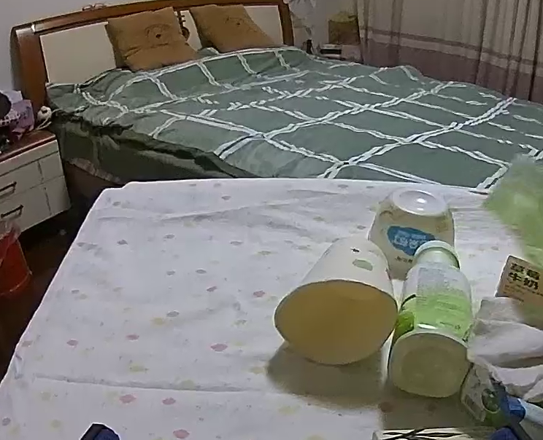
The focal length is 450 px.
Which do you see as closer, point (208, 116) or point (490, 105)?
point (208, 116)

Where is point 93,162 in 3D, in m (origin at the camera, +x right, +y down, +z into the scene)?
(-0.722, -0.258, 1.728)

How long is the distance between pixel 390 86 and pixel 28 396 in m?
2.150

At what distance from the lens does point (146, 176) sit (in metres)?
1.493

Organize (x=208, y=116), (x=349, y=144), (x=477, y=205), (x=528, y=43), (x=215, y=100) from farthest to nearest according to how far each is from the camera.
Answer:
(x=528, y=43) > (x=215, y=100) > (x=208, y=116) > (x=349, y=144) > (x=477, y=205)

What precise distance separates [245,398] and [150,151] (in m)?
1.290

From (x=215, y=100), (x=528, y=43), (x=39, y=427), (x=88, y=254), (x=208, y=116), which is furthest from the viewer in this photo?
(x=528, y=43)

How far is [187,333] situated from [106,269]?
13.2 centimetres

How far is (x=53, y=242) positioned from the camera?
77.55 inches

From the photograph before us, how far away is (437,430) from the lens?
0.702 ft

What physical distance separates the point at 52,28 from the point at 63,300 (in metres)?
2.156

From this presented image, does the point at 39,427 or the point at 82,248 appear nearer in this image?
the point at 39,427

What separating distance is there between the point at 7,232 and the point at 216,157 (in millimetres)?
1023

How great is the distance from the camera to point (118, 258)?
42.7 cm

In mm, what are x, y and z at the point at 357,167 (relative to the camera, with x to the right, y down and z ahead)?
(214, -138, 1122)

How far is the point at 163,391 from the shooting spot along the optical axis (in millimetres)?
278

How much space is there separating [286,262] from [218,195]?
138 mm

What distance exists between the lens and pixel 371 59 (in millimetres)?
3421

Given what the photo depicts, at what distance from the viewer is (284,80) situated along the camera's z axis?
2202 millimetres

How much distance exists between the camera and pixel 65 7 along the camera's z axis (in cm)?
203.3

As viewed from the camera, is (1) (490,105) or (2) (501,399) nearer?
(2) (501,399)

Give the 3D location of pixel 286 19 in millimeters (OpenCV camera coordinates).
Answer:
(91, -1515, 3122)

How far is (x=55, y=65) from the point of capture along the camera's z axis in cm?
203.1
